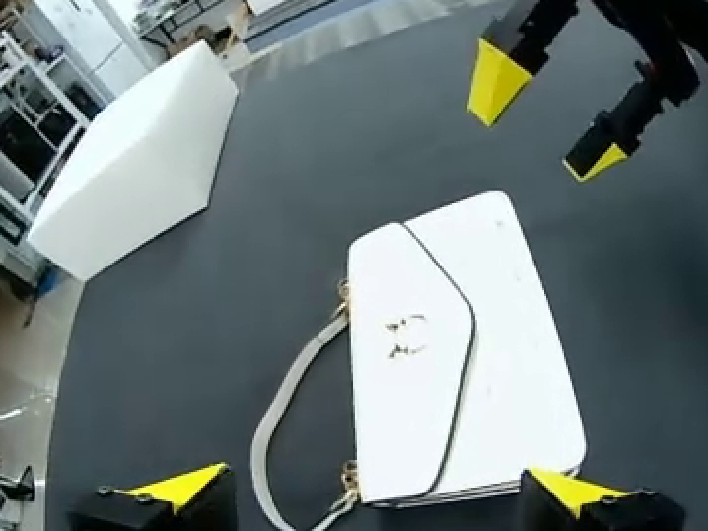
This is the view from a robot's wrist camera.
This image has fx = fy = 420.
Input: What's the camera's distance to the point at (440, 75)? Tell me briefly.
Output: Roughly 0.542 meters from the viewpoint.
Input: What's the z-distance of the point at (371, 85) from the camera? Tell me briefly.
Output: 0.593 meters from the camera.
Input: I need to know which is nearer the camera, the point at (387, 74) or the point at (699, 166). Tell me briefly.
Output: Closer: the point at (699, 166)
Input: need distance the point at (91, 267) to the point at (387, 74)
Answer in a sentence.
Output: I'd say 0.570 meters.
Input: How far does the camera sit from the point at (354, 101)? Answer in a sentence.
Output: I'd say 0.580 meters.
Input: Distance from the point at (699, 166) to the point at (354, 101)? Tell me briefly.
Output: Around 0.456 meters.
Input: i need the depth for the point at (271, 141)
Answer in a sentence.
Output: It's about 0.606 meters away.
